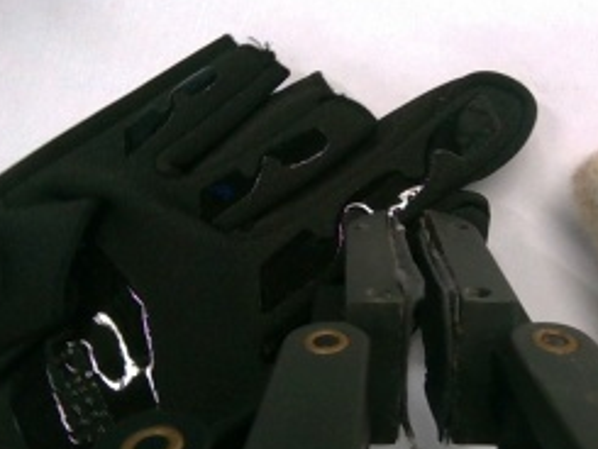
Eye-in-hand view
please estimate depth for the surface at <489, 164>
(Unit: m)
0.117 m

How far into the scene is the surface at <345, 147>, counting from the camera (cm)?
11.6 cm

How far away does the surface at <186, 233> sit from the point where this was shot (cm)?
11.4 cm

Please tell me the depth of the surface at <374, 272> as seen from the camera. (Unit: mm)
80 mm

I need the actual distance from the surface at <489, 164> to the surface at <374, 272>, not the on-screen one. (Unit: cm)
5.3 cm

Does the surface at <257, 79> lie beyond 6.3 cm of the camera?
yes

